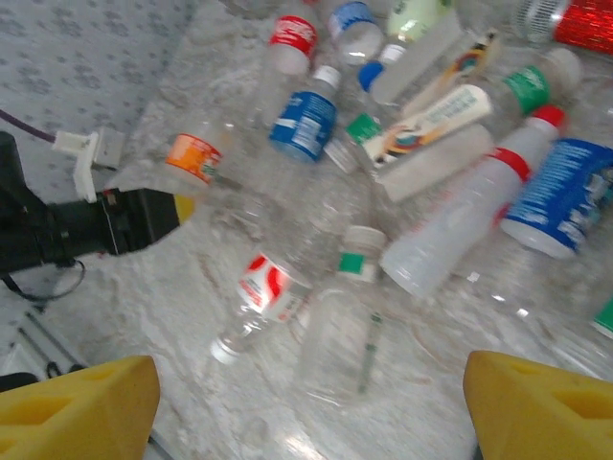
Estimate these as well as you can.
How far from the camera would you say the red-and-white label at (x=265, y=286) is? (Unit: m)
Around 0.371 metres.
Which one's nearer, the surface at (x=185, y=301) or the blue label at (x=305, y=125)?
Pretty sure it's the blue label at (x=305, y=125).
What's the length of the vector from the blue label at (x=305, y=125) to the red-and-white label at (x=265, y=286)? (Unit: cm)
They're about 18.8 centimetres apart.
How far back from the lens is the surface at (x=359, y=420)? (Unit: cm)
Its depth is about 34.4 centimetres.
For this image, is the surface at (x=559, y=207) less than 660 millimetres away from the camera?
Yes
